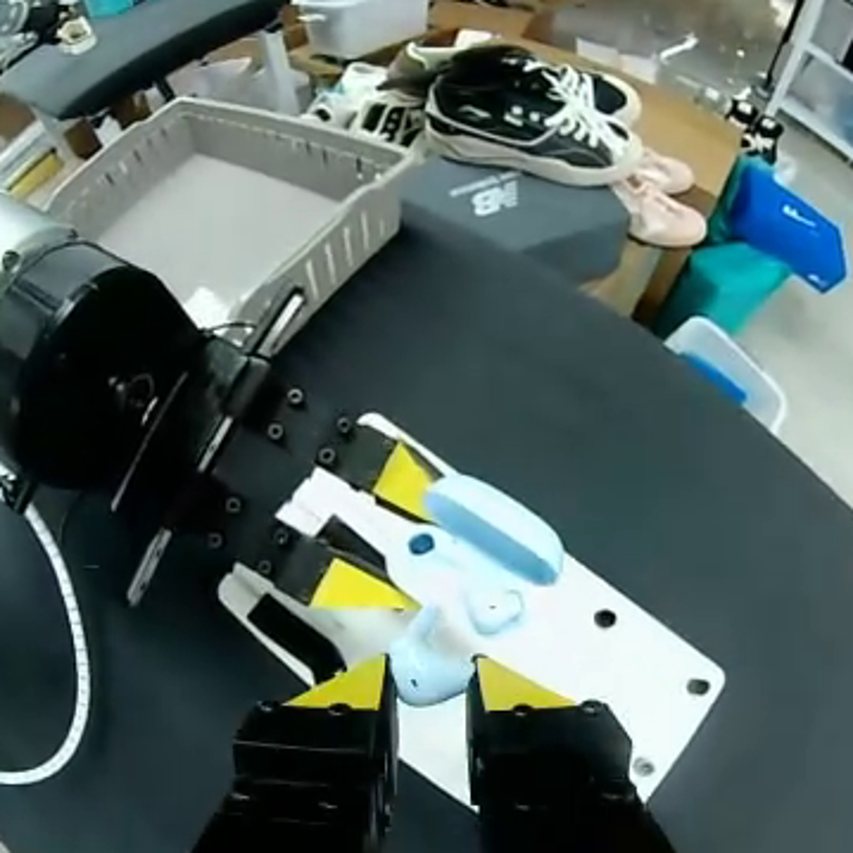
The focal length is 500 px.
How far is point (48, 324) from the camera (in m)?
0.09
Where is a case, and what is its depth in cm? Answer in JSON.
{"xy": [483, 533], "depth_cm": 14.7}
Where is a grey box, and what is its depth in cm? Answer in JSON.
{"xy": [226, 207], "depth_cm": 42.2}
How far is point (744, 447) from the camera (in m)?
0.33
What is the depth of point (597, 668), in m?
0.27
